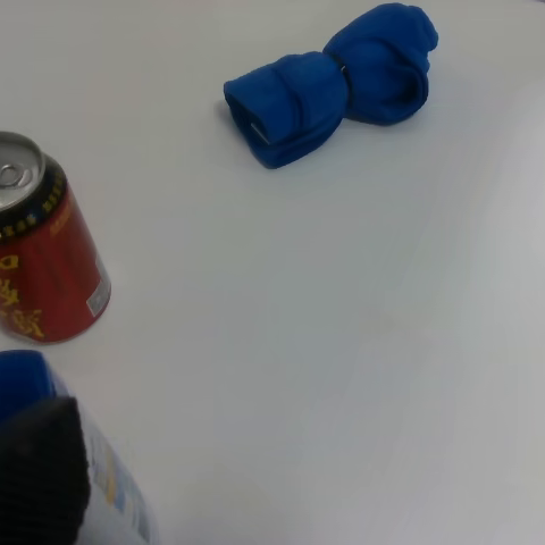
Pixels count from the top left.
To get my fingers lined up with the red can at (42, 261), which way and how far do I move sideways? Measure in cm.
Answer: left: 16.3 cm
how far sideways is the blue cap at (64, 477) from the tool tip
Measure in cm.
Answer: left: 5.1 cm
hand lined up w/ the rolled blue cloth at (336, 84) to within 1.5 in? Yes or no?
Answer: yes
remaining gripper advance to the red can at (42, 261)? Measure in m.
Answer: around 0.229 m
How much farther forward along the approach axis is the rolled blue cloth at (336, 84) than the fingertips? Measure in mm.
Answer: around 406 mm
